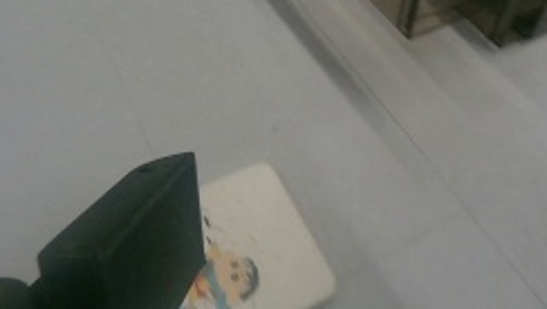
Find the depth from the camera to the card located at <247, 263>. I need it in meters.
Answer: Approximately 0.168 metres.
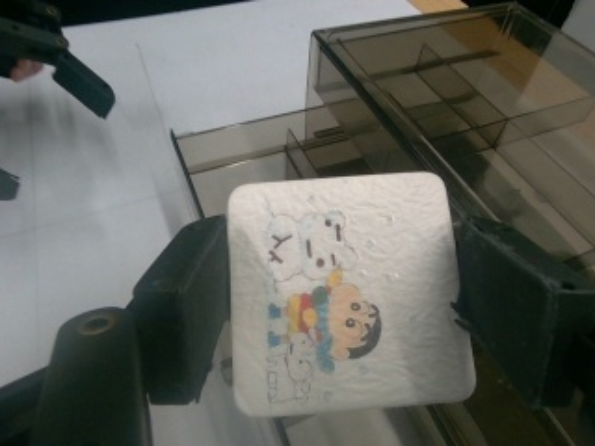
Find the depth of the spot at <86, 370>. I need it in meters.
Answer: Approximately 0.056 metres.
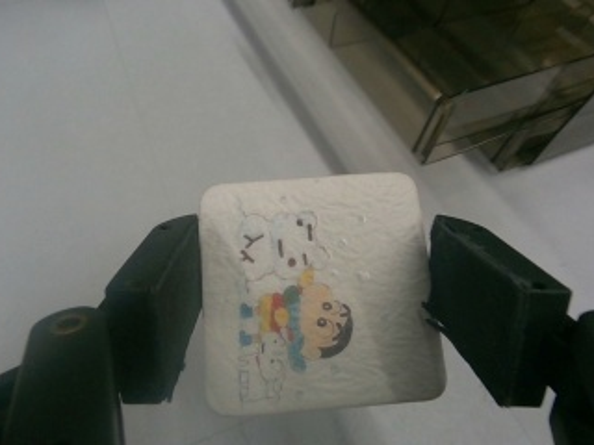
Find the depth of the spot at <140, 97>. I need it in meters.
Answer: Approximately 0.224 metres.
